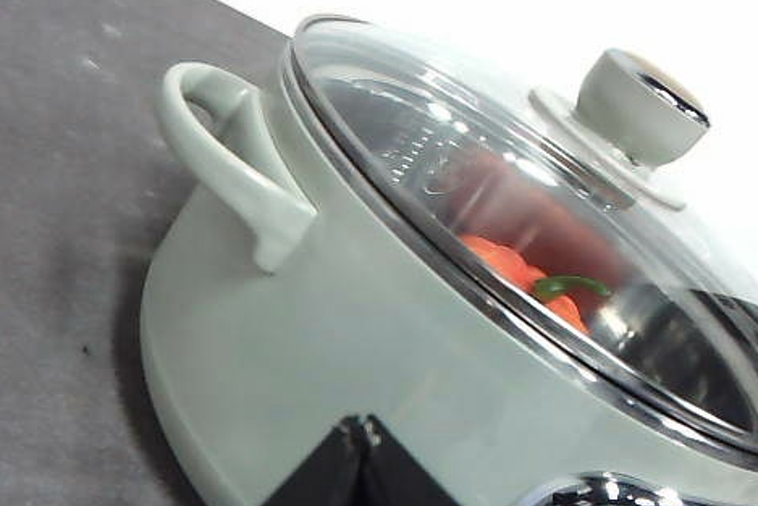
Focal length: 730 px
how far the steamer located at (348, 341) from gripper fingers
2.6 in.
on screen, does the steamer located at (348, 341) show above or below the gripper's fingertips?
Above.
